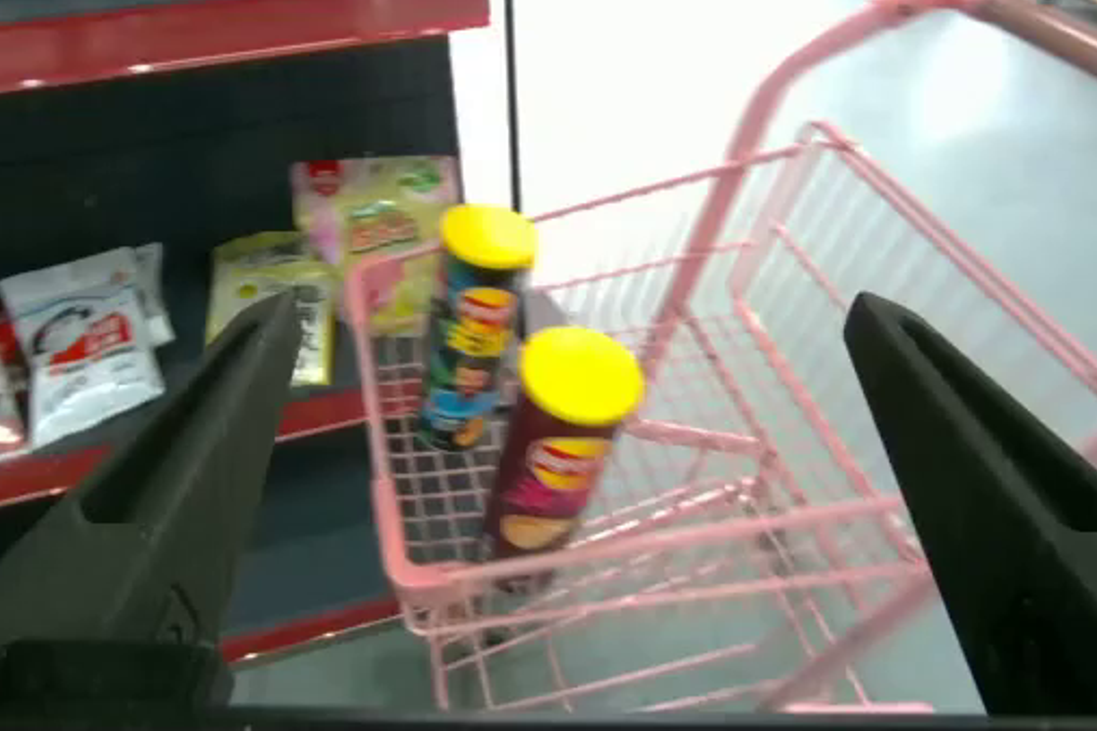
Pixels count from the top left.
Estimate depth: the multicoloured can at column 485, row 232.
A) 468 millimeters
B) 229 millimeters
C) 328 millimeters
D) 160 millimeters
A)
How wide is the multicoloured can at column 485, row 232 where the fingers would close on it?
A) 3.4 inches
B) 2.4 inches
B)
